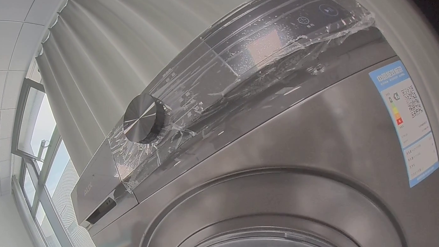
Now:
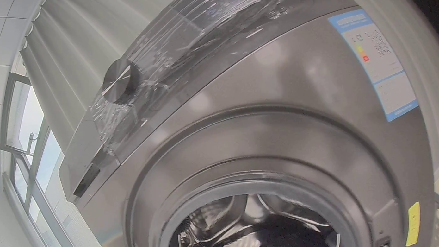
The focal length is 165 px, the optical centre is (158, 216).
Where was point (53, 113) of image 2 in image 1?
[66, 124]
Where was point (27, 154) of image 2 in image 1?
[38, 159]
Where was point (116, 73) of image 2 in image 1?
[139, 110]
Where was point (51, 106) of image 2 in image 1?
[64, 116]
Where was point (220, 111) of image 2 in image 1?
[248, 167]
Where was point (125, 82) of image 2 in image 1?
[149, 122]
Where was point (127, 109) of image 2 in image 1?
[150, 150]
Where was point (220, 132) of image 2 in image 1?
[246, 187]
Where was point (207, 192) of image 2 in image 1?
[226, 242]
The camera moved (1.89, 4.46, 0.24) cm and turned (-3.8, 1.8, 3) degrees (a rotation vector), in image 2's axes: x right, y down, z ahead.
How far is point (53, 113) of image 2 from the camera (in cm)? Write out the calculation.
Same point in image 1: (66, 124)
Lens distortion: too large to triangulate
Estimated depth ≈ 102.3 cm
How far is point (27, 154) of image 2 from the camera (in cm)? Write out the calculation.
Same point in image 1: (38, 159)
Lens distortion: too large to triangulate
Estimated depth ≈ 208.4 cm
